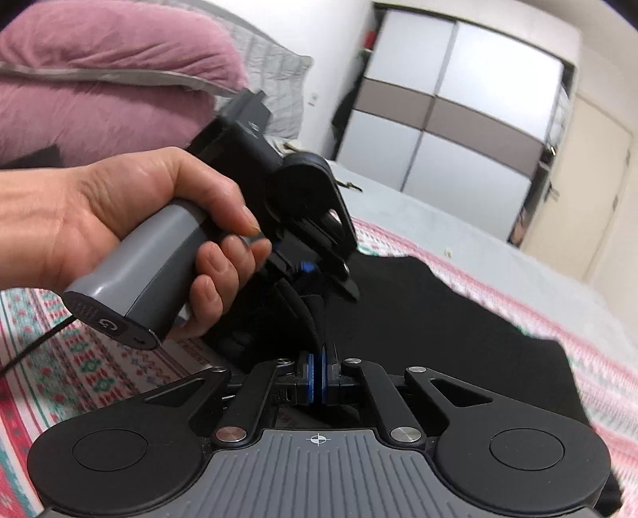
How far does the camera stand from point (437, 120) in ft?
5.604

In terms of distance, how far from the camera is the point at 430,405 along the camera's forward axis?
0.230 feet

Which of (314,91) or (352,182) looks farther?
(314,91)

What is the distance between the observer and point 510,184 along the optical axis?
1.573 m

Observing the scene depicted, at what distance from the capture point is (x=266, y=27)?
1.136 meters

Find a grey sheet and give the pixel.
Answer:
[459,223]

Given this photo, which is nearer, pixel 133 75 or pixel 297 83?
pixel 133 75

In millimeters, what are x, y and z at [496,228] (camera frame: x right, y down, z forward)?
(1130, -321, 1689)

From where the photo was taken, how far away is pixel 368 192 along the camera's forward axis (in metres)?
0.985

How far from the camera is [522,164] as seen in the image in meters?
1.496

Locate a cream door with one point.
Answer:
(590, 191)

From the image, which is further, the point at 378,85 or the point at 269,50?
the point at 378,85

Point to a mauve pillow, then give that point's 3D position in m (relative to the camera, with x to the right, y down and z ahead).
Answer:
(99, 113), at (-0.358, -0.266, 0.329)

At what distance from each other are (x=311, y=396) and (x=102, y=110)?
0.526m

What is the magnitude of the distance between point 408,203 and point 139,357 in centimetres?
107.8

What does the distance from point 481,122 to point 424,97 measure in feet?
1.421

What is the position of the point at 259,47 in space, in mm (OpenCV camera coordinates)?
(-296, -1104, 1102)

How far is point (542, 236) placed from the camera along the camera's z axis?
182.0 centimetres

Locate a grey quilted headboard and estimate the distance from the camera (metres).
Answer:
(271, 80), 1.263 metres

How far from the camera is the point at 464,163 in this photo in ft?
5.547

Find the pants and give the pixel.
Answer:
(459,351)

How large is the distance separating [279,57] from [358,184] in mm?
876
